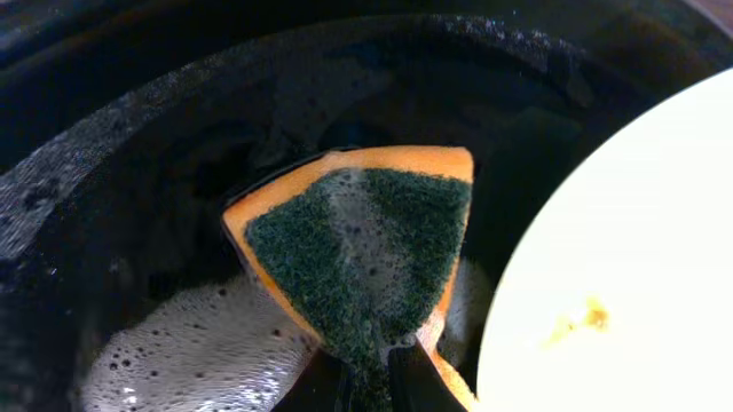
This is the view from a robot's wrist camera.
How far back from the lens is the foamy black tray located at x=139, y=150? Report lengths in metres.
It's about 0.081m away.
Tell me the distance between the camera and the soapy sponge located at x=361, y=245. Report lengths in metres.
About 0.082m from the camera.
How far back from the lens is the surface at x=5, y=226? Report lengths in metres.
I'd estimate 0.075m.
